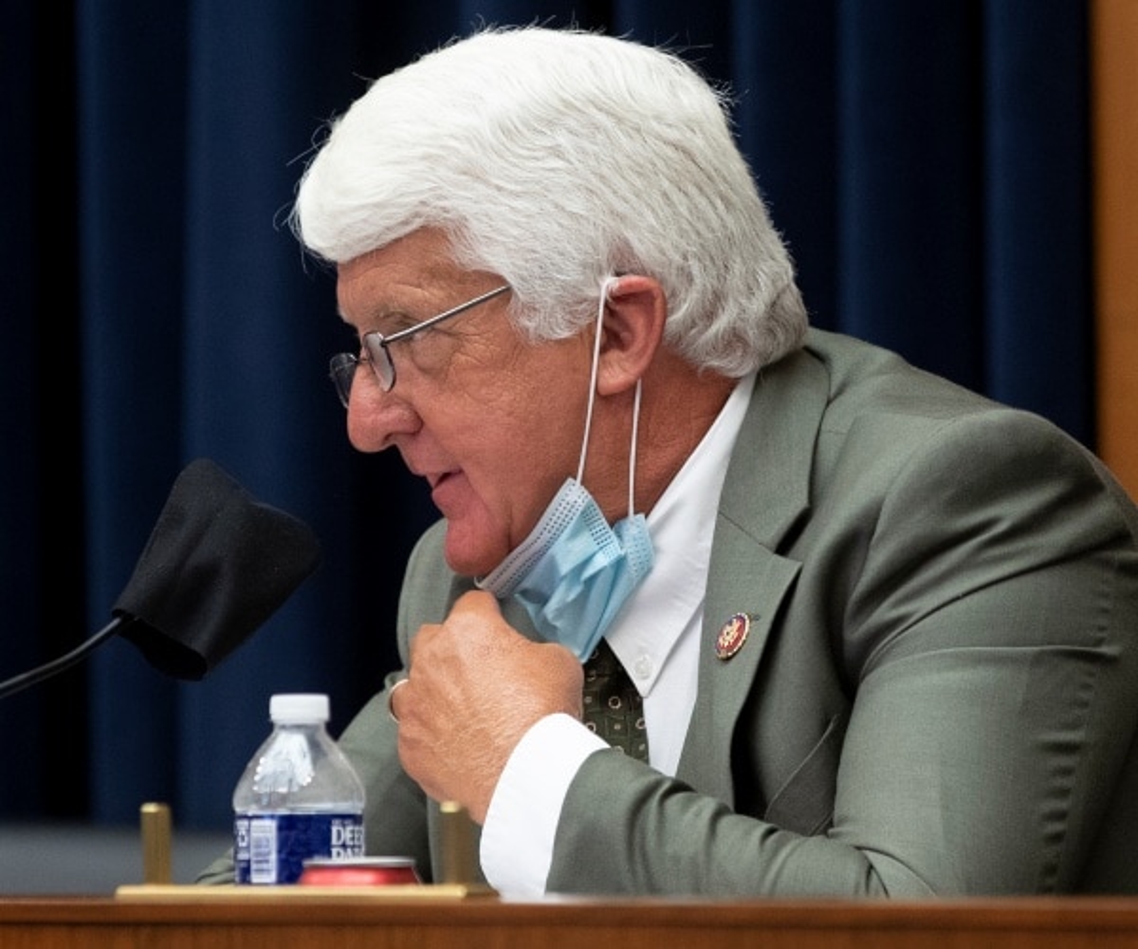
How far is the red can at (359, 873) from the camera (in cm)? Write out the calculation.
Opposite edges: (301, 871), (416, 871)
Physical size ≈ 5.0 cm
Size in pixels = 416 − 301 = 115 px
Focal length ≈ 10160 px
Distance from the camera = focal length × physical size ÷ size in pixels = 10160 × 5.0 ÷ 115 = 441.7 cm
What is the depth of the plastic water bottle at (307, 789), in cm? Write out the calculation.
Opposite edges: (291, 694), (291, 885)
Physical size ≈ 8.8 cm
Size in pixels = 885 − 694 = 191 px
Distance from the camera = focal length × physical size ÷ size in pixels = 10160 × 8.8 ÷ 191 = 468.1 cm
